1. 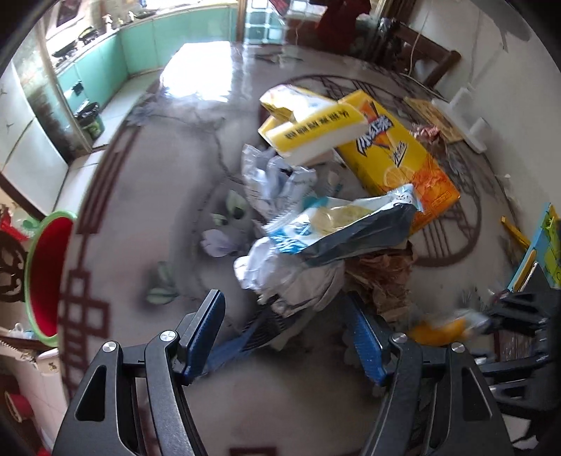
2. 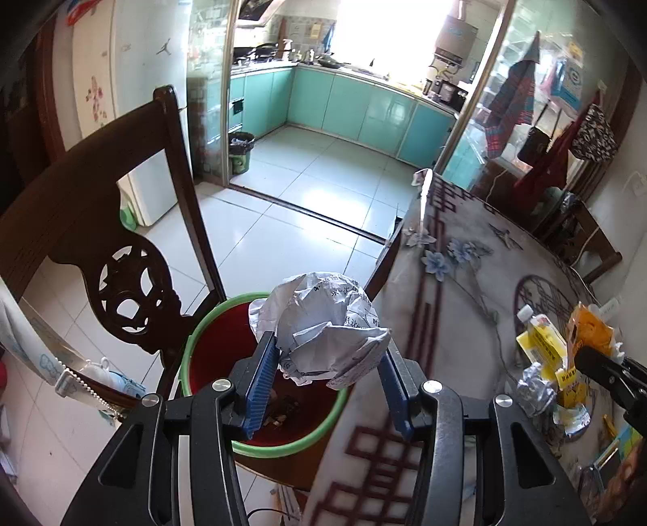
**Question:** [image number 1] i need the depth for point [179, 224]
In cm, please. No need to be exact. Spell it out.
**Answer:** nineteen centimetres

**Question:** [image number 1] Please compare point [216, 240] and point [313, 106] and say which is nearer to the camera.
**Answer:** point [313, 106]

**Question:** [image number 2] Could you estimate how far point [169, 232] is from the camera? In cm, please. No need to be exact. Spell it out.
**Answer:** one hundred twenty-six centimetres

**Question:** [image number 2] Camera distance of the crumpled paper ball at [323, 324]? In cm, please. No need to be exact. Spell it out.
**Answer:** eleven centimetres

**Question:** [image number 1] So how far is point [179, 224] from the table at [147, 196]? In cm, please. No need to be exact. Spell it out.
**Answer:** six centimetres

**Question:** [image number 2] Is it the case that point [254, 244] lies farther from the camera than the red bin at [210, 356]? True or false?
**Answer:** true

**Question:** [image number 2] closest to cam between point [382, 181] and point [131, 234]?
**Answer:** point [131, 234]

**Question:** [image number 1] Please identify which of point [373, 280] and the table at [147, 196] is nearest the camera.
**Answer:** point [373, 280]

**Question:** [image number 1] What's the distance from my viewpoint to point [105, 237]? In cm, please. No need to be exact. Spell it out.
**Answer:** seventeen centimetres

